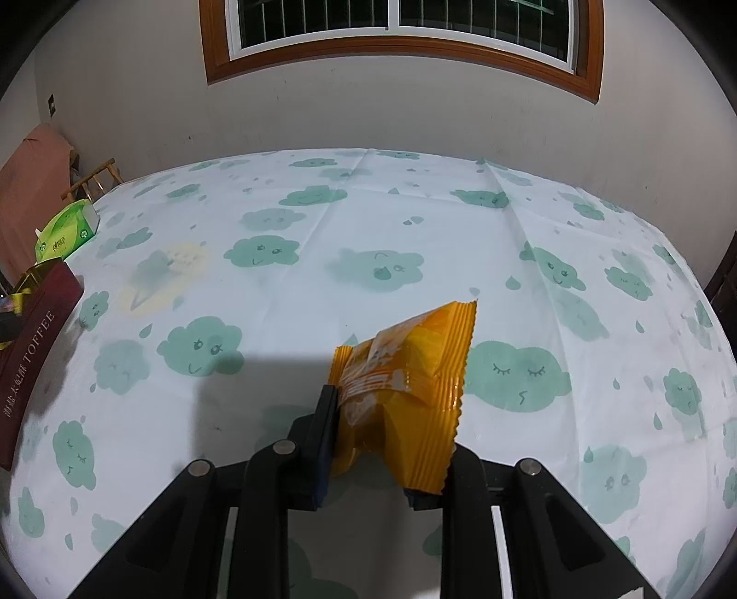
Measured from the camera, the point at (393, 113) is 32.0 inches away.
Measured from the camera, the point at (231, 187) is 12.2 inches away.
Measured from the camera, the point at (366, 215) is 9.4 inches away.
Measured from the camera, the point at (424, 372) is 3.1 inches away.
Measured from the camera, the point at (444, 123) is 31.5 inches away.
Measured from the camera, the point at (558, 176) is 31.9 inches away.
